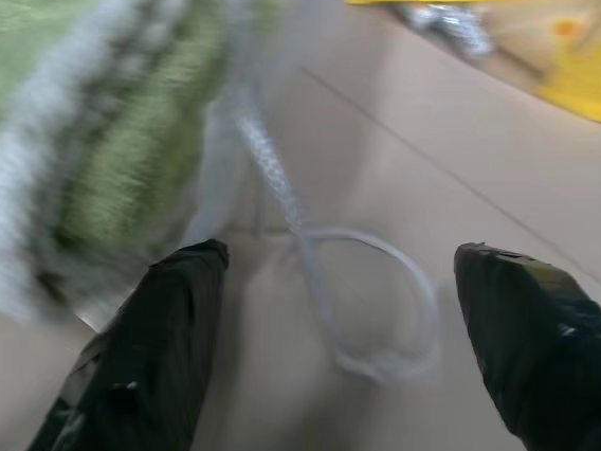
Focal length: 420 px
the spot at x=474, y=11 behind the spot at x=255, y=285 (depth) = 10.4 centimeters
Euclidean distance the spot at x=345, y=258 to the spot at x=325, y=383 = 4.0 centimeters
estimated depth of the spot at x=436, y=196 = 16.3 centimeters
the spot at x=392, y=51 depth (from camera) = 21.7 centimeters
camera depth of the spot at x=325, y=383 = 10.6 centimeters
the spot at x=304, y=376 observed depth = 10.5 centimeters
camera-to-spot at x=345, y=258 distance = 13.1 centimeters
